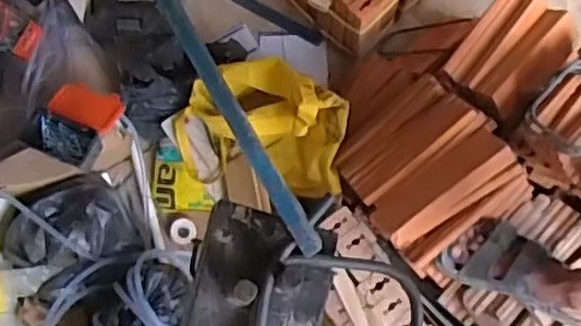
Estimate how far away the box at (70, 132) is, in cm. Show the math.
Opposite edges: (92, 89), (55, 159)
Actual size ≈ 15.1 cm
Size in pixels = √((92 - 55)² + (159 - 89)²) = 79 px
Focal length ≈ 670 px
Distance = focal length × actual size / size in pixels = 670 × 15.1 / 79 = 128.1 cm
